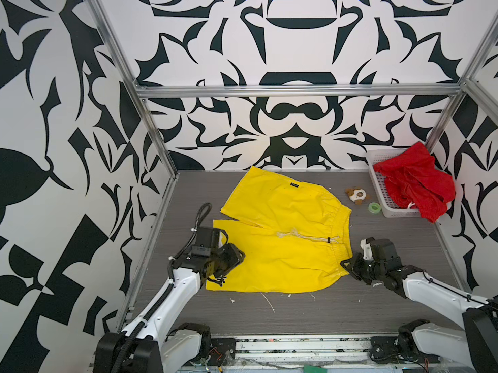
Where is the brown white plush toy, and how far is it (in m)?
(357, 196), 1.109 m
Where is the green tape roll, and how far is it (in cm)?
(375, 207), 109.8 cm
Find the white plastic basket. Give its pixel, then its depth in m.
(376, 156), 1.199 m
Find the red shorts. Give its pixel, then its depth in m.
(412, 176), 1.068 m
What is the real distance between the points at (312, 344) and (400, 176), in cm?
77.8
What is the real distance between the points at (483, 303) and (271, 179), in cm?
89.9
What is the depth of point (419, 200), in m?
0.932
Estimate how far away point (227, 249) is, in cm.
77.2
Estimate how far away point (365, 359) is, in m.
0.748
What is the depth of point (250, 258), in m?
0.945
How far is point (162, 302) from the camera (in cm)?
48.6
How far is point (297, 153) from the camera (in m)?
1.205
